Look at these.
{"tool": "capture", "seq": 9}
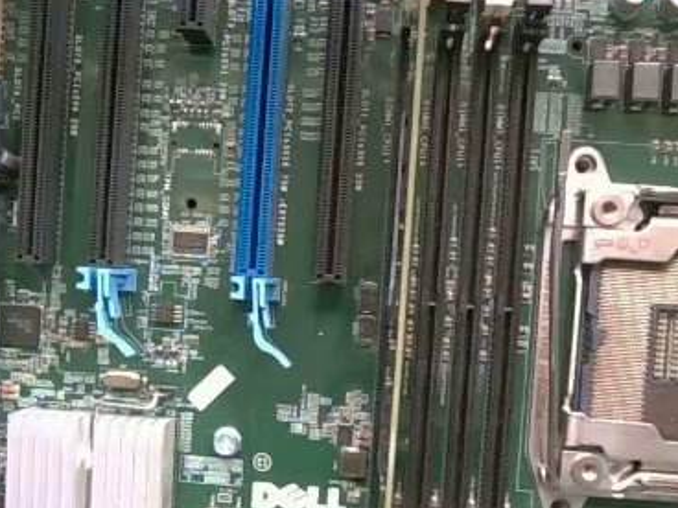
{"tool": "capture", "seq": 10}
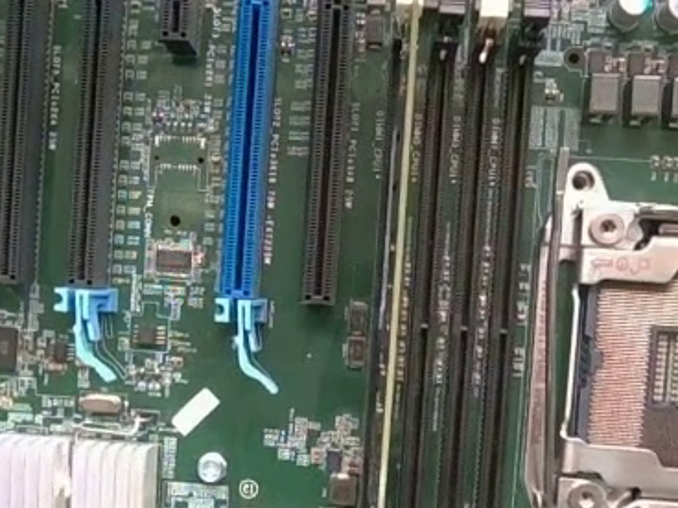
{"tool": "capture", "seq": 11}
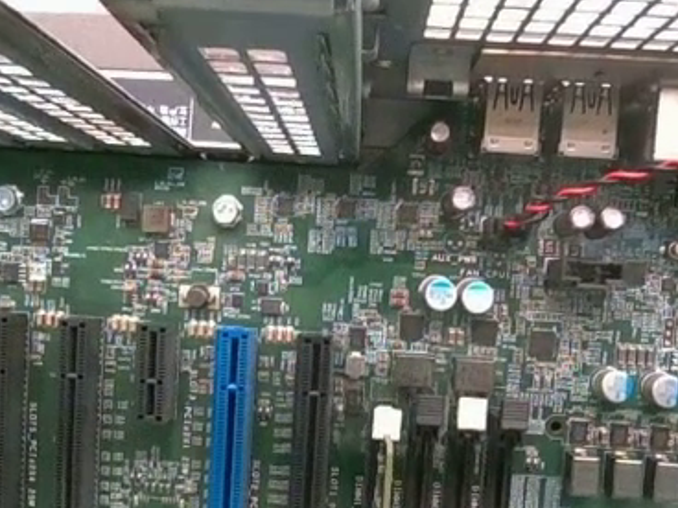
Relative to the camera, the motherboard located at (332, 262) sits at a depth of 18.9 cm.
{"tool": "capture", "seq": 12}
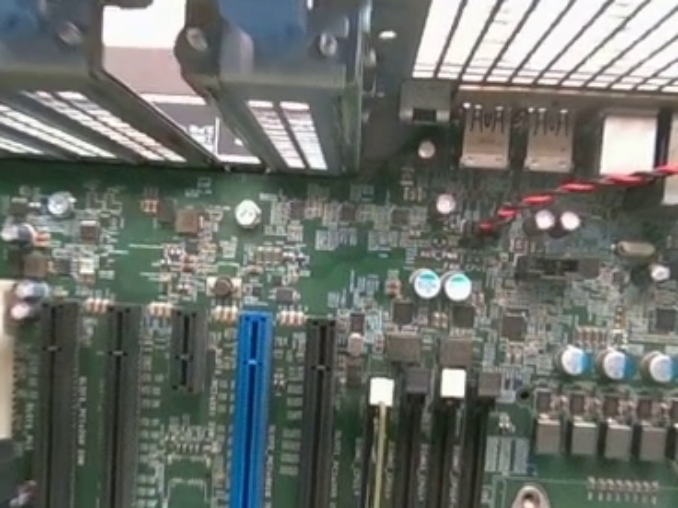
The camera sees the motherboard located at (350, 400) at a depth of 22.4 cm.
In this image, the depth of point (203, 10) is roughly 11.5 cm.
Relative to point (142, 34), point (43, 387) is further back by 10.0 cm.
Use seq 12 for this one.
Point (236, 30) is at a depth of 11.5 cm.
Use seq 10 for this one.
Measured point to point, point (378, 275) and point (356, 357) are 2.3 cm apart.
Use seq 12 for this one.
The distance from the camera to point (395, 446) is 22.1 cm.
